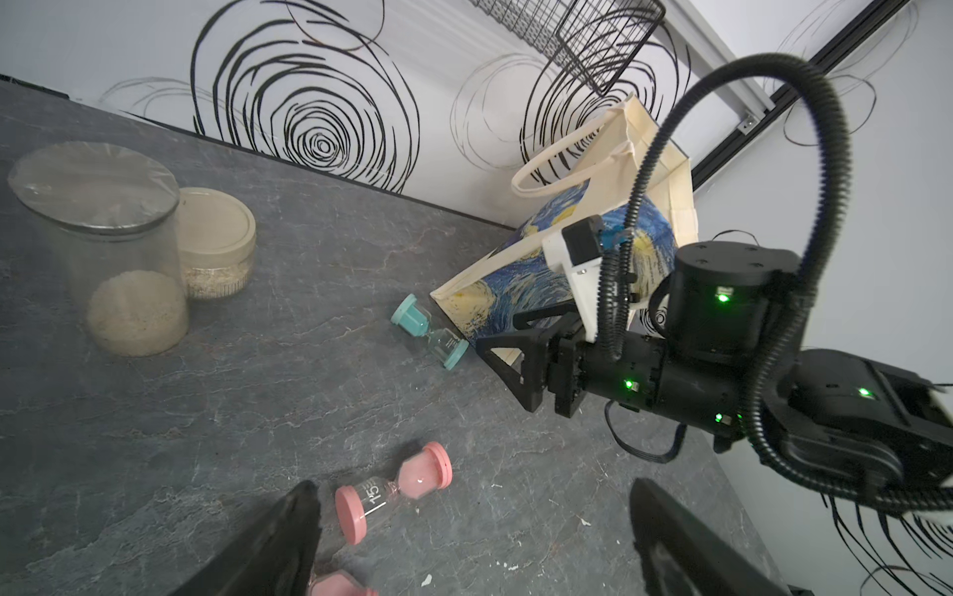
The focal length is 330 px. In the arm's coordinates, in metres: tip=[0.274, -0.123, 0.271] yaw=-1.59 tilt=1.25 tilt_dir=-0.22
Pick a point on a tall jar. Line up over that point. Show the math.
Tall jar: pixel (101, 195)
Where the gripper would land: (303, 570)
Error right in the picture: about -0.188 m
Error up in the picture: about 0.150 m
Picture right, in the arm's axes = (cos(yaw), sin(yaw)) = (cos(-1.59), sin(-1.59)) = (-0.019, -1.000)
Picture up, in the arm's axes = (-sin(yaw), cos(yaw)) = (1.000, -0.019)
Move = error right * picture right + error up * picture up = -0.188 * (-0.019, -1.000) + 0.150 * (1.000, -0.019) = (0.154, 0.185) m
New position = tip + move = (0.274, -0.123) + (0.154, 0.185) = (0.428, 0.062) m
Length of the move = sqrt(0.154^2 + 0.185^2) = 0.241 m
Lined up already (within 0.02 m)? 0.241 >= 0.02, so no
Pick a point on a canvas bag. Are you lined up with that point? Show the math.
Canvas bag: pixel (508, 284)
Where the gripper would land: (303, 570)
Error right in the picture: about 0.157 m
Error up in the picture: about 0.295 m
Picture right, in the arm's axes = (cos(yaw), sin(yaw)) = (cos(-1.59), sin(-1.59)) = (-0.019, -1.000)
Picture up, in the arm's axes = (-sin(yaw), cos(yaw)) = (1.000, -0.019)
Move = error right * picture right + error up * picture up = 0.157 * (-0.019, -1.000) + 0.295 * (1.000, -0.019) = (0.292, -0.163) m
New position = tip + move = (0.274, -0.123) + (0.292, -0.163) = (0.566, -0.286) m
Length of the move = sqrt(0.292^2 + (-0.163)^2) = 0.334 m
Lined up (within 0.02 m)? 0.334 >= 0.02, so no
